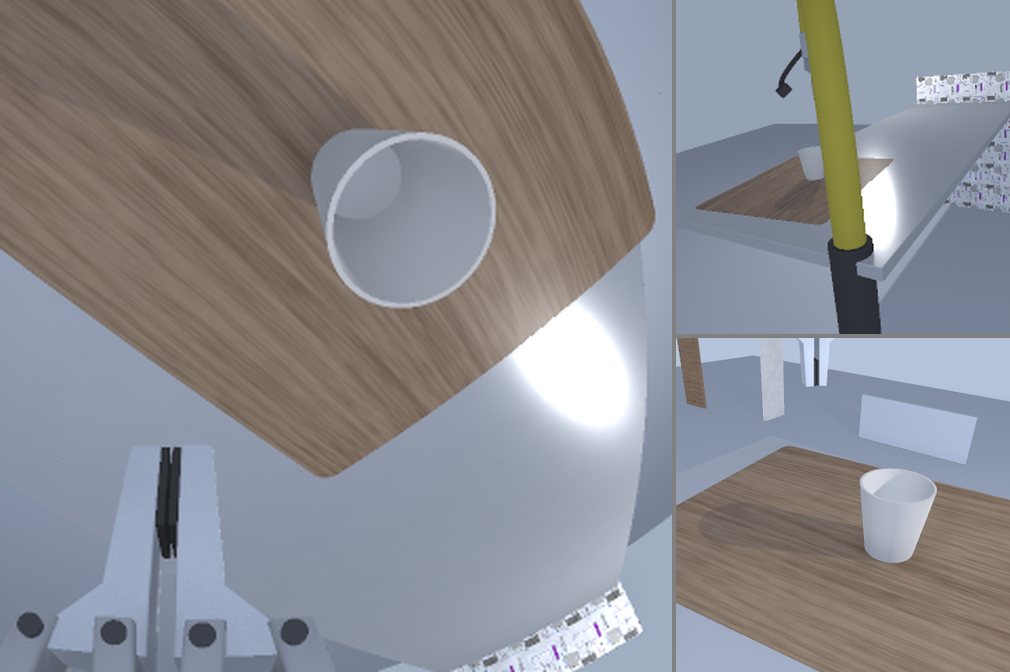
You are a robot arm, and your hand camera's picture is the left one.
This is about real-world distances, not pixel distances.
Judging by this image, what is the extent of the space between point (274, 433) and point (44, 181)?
278 millimetres

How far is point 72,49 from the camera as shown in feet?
0.651

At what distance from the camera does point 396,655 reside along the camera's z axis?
37.74 inches

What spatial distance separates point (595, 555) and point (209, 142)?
3.646 feet

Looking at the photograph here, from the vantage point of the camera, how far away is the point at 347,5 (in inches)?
9.02

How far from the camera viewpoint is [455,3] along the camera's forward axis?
0.241 metres

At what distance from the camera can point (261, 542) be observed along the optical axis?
504 mm

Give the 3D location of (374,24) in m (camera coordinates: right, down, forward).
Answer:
(0.034, -0.187, 0.239)

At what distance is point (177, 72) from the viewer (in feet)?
0.743

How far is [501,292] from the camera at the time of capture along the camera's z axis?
37.7cm

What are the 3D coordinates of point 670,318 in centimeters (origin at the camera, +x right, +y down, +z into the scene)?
(151.5, -9.9, 171.9)

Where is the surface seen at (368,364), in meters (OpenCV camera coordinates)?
(0.027, 0.023, 0.383)

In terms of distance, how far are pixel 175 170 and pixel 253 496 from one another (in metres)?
0.328

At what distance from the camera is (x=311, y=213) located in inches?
11.75

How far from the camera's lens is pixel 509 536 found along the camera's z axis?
26.03 inches

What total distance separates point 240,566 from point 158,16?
576mm
